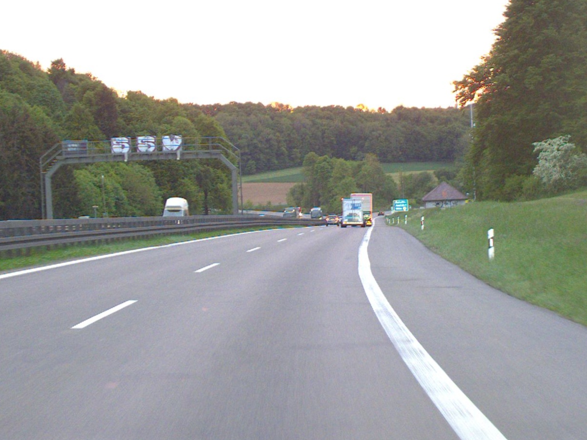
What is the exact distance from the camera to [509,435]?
11.4 m

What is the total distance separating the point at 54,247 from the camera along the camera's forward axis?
4745 cm

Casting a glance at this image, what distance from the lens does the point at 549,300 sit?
1043 inches

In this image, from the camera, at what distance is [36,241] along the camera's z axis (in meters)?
43.2

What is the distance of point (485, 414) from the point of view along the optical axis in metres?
12.6

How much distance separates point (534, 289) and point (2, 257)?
16149mm

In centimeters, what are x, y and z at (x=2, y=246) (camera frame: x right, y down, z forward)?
(-684, 62, 3902)

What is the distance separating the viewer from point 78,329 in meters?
20.6

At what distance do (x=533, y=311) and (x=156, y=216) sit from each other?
4256 centimetres

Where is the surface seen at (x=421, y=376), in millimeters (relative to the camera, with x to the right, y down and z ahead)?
(1184, 1435, 15351)

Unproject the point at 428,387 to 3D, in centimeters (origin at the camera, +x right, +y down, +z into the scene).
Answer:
(117, 144, 1440)

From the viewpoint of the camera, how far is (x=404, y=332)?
2080 centimetres

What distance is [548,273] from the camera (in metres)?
31.6

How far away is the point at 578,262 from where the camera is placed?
102 feet
